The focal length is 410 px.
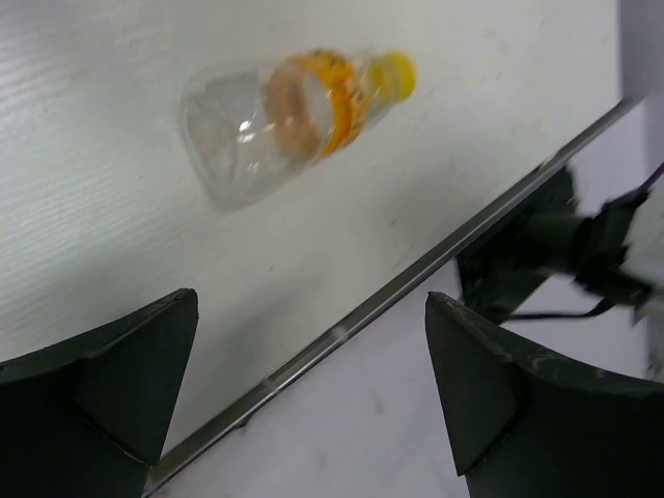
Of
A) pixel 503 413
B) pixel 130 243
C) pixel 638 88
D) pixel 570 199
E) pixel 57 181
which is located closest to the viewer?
pixel 503 413

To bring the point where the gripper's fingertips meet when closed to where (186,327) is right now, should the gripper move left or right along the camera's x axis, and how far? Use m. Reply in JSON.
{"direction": "left", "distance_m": 0.042}

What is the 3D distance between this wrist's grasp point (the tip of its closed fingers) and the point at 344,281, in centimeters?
15.9

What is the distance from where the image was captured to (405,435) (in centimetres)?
37.8

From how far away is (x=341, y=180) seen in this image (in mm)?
287

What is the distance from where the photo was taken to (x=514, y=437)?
7.8 cm

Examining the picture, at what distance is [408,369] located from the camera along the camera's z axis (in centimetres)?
36.2

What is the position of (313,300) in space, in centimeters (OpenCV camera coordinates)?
(-0.7, 3.4, 29.4)

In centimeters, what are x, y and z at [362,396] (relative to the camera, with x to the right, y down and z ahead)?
(3.2, 11.9, 33.5)

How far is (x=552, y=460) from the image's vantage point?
0.215ft

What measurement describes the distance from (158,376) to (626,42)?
623 mm

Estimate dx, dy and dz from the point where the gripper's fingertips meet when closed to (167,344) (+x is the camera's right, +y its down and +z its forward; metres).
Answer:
(-0.042, 0.011, -0.026)

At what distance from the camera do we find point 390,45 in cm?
28.9

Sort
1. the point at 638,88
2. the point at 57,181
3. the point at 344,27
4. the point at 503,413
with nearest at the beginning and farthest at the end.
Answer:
the point at 503,413 < the point at 57,181 < the point at 344,27 < the point at 638,88

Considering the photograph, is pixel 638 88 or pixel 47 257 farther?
pixel 638 88

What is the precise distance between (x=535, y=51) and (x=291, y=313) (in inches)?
13.39

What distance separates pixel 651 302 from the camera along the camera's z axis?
0.304 m

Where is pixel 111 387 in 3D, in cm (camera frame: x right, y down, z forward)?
(-4.9, 3.1, 9.2)

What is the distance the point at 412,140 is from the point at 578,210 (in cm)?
29.2

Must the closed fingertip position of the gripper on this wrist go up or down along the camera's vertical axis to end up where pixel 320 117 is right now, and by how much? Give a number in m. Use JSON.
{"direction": "up", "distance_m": 0.086}

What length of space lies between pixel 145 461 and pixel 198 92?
18.5cm

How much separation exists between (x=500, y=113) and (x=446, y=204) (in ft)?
0.341

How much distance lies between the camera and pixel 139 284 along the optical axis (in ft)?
0.736

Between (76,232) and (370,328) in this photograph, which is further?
(370,328)

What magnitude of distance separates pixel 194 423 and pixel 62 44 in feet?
0.728

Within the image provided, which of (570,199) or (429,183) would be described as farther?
(570,199)

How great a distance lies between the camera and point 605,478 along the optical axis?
5.7 cm
